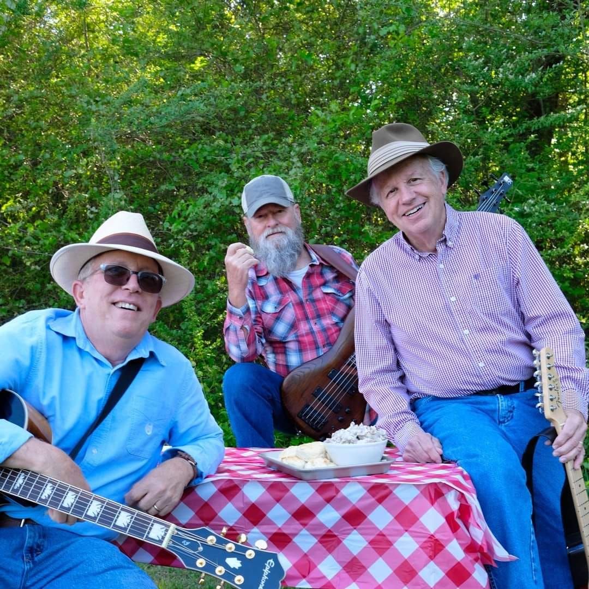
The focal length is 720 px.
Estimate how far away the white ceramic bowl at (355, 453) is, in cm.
249.4
